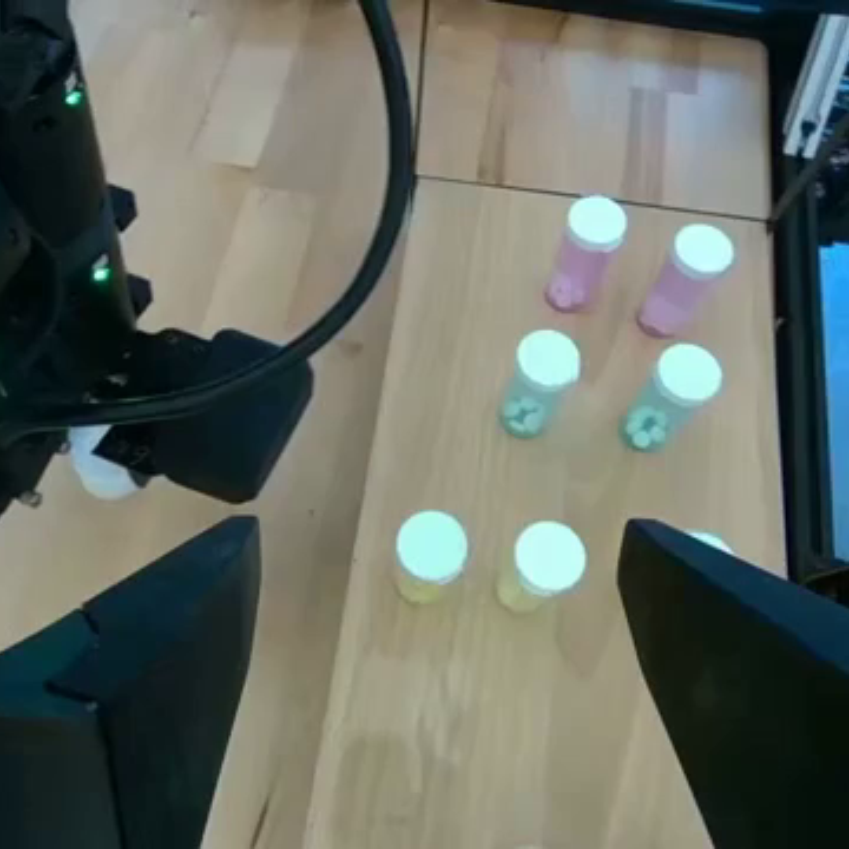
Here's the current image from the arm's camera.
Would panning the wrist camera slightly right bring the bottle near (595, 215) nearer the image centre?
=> yes
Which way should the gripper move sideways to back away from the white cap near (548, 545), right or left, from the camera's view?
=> left
